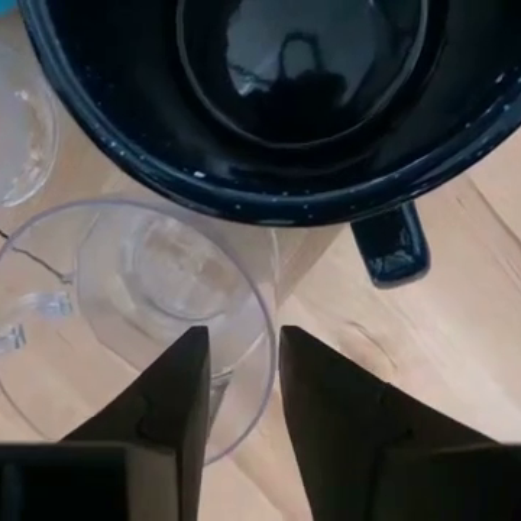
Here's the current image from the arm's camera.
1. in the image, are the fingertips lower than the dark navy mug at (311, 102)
Yes.
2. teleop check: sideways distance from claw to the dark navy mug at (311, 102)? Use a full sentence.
The side-to-side move that centers the gripper on the dark navy mug at (311, 102) is 1.1 inches right.
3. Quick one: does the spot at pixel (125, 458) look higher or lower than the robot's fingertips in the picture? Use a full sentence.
In the picture, the spot at pixel (125, 458) appears lower than the robot's fingertips.
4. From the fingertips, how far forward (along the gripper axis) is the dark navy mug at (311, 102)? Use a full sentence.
Measured along the approach axis, the fingertips are short of the dark navy mug at (311, 102) by 3.2 inches.
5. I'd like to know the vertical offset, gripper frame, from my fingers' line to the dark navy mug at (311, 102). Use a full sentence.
Looking through the wrist camera, the vertical separation between the gripper's forward line and the dark navy mug at (311, 102) is 2.0 inches up.
